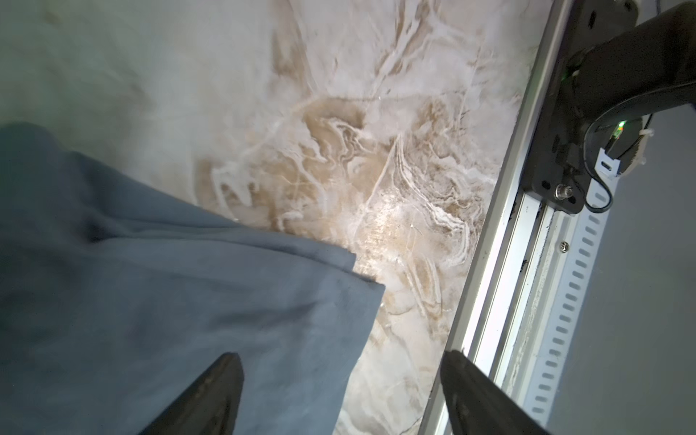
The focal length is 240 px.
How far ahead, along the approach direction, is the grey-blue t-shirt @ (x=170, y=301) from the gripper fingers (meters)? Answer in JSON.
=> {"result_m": 0.042}
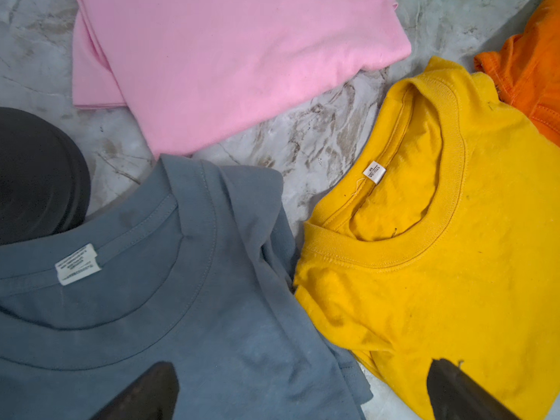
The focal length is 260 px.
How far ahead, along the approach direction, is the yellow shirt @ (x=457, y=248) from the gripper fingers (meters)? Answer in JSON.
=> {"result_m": 0.120}
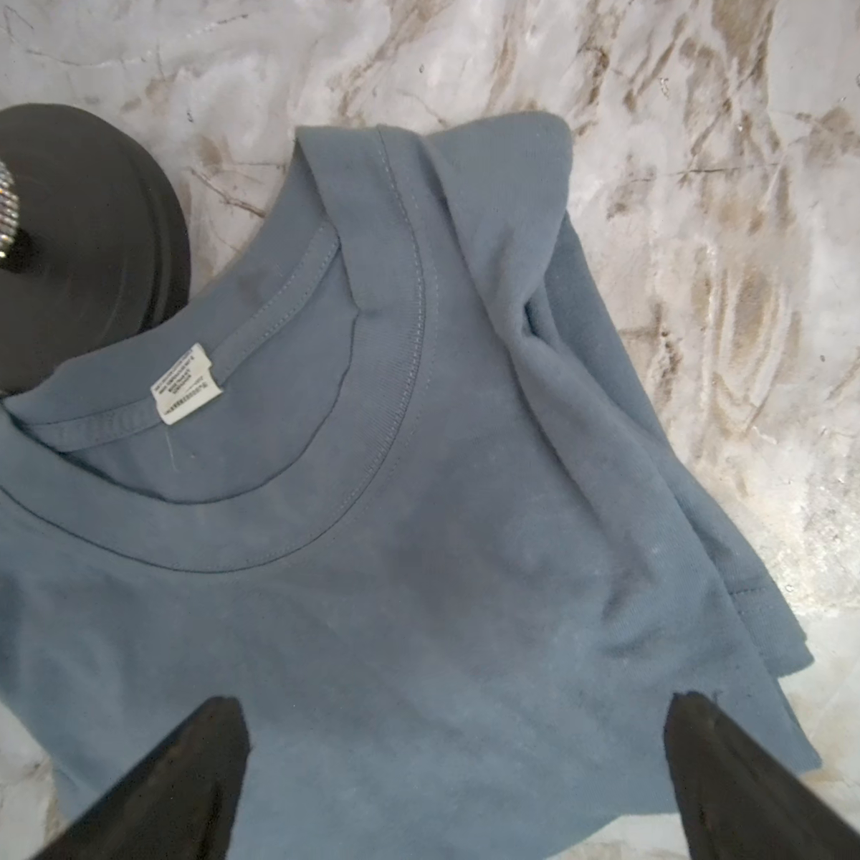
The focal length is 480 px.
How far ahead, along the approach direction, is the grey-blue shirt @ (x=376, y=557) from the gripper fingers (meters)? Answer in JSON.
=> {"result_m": 0.074}
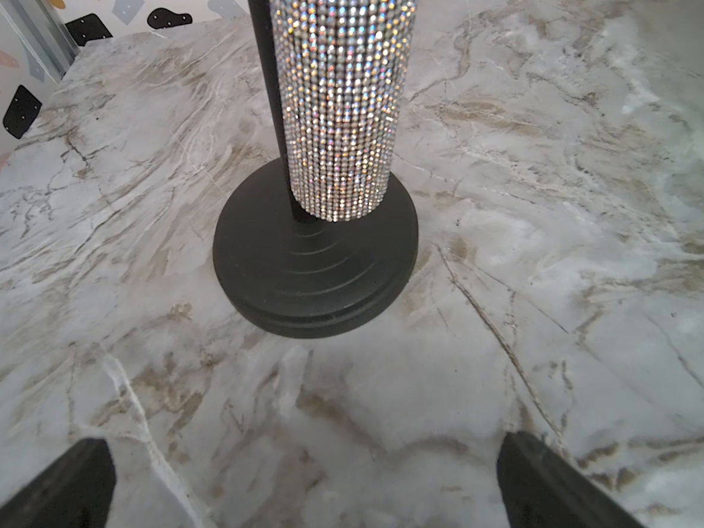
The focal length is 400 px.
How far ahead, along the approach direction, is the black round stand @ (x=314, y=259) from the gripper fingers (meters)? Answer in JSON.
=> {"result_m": 0.099}
